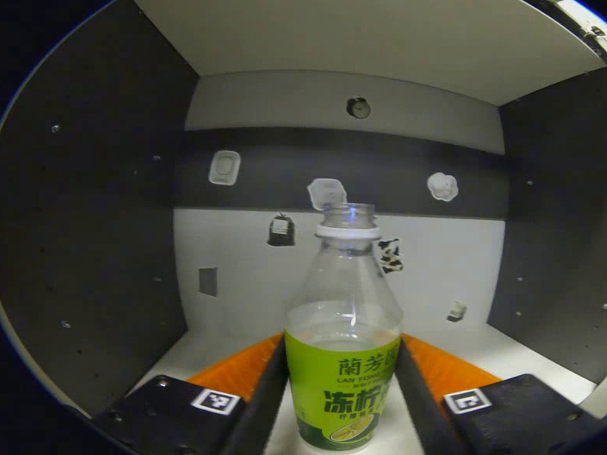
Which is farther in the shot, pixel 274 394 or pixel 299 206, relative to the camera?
pixel 299 206

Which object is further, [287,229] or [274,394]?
[287,229]

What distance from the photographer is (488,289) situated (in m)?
0.295

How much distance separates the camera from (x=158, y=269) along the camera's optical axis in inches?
10.18

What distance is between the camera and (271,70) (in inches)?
10.84

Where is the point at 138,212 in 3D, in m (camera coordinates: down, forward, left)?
(-0.017, 0.218, 0.174)

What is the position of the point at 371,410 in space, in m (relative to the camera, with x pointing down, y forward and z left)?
(0.119, 0.101, -0.033)

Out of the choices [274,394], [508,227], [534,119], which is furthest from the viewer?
[508,227]

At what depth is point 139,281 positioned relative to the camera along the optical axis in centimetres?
21.6

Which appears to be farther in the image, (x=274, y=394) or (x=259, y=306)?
(x=259, y=306)

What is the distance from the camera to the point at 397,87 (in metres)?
0.269

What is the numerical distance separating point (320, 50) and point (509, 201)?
1.180 feet

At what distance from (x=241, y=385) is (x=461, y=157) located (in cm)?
36.0

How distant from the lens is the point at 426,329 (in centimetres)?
30.6

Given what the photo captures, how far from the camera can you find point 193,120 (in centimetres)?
28.4

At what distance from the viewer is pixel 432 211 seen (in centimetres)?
28.4

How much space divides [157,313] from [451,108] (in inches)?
19.43

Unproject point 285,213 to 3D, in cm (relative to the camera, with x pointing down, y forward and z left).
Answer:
(-1.8, 29.0, 2.1)

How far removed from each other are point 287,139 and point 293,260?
166 mm

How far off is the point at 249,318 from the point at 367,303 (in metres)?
0.247

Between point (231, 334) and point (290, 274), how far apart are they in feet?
0.457

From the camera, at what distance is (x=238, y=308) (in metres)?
0.306

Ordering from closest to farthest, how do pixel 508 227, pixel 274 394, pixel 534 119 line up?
1. pixel 274 394
2. pixel 534 119
3. pixel 508 227
